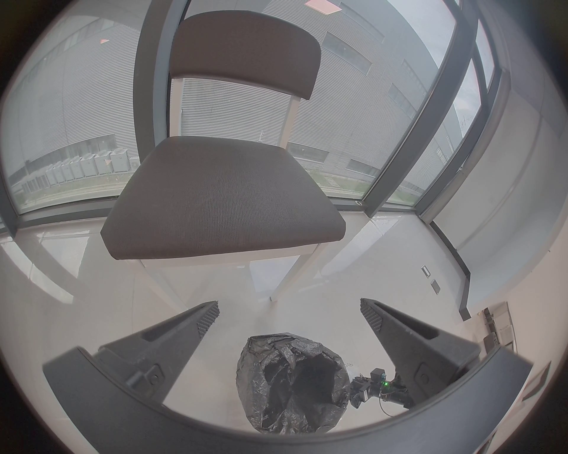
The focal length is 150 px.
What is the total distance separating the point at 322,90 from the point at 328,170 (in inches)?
18.77

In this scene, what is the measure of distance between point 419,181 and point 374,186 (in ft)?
3.183

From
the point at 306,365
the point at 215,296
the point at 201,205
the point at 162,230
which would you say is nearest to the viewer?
the point at 162,230

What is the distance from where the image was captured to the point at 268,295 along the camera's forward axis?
0.576 metres

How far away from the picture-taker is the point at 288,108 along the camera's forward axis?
0.414 meters

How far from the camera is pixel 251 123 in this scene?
1.765 ft

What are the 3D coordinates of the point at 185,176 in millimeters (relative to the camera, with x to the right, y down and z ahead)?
(-163, -86, 218)

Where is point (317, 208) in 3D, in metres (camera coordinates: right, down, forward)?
(0.059, -0.035, 0.269)

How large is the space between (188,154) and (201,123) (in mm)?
339

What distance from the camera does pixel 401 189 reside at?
57.11 inches

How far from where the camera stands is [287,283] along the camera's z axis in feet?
1.438

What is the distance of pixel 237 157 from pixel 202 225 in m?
0.201

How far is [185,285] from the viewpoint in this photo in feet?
1.608

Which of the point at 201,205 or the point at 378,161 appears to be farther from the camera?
the point at 378,161

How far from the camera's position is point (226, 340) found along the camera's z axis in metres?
0.421

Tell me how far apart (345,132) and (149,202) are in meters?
0.923

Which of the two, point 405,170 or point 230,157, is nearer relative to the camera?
point 230,157

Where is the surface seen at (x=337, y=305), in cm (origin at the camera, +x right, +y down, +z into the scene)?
(24.4, 35.1, 63.3)

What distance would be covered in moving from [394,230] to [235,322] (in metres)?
1.535

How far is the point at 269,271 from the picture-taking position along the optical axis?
0.649m

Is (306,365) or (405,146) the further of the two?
(405,146)

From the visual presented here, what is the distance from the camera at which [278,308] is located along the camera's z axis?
0.555 m

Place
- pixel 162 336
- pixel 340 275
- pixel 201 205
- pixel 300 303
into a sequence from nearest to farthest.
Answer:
1. pixel 162 336
2. pixel 201 205
3. pixel 300 303
4. pixel 340 275
